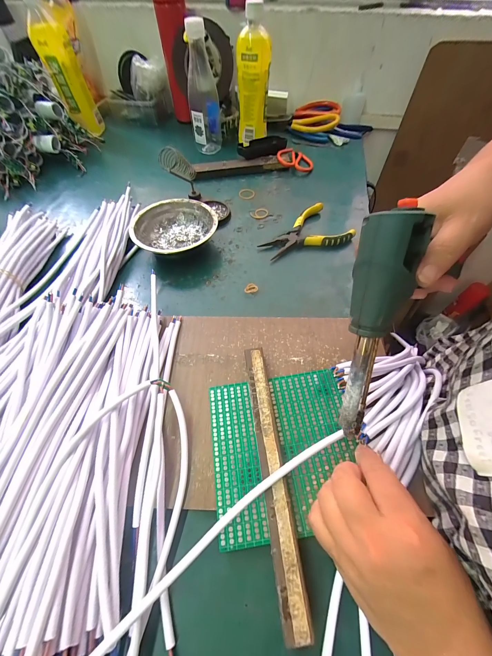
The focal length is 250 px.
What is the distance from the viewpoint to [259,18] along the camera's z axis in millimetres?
411

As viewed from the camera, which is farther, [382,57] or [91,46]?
[91,46]

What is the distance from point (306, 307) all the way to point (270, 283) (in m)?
0.06

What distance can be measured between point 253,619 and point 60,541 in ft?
0.50

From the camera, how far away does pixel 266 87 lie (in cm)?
46.7

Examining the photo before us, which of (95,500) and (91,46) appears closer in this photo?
(95,500)

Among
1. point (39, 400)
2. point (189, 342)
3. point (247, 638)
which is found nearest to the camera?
point (247, 638)

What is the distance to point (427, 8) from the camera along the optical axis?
413mm

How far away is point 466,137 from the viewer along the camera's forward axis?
55.5 cm

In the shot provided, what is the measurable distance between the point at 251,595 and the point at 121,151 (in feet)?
2.51

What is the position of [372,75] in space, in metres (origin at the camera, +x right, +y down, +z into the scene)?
(0.250, -0.499, 0.496)

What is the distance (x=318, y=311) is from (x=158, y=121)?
0.64 m

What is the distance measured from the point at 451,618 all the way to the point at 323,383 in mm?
168

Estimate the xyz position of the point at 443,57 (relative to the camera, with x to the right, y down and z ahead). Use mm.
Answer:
(356, -489, 453)

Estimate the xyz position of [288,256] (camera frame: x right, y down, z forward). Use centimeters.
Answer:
(6.6, -11.0, 38.9)

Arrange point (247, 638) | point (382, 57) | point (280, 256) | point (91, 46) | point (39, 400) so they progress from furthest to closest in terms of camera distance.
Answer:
point (91, 46) → point (382, 57) → point (280, 256) → point (39, 400) → point (247, 638)

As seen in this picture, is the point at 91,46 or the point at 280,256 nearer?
the point at 280,256

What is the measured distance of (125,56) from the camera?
592 mm

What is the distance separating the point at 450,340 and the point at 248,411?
0.26 metres

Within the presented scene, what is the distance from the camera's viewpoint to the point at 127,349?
27.2 cm

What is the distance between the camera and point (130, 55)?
582 mm

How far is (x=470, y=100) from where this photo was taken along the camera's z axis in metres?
0.50

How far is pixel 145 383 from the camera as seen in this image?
24.3 centimetres
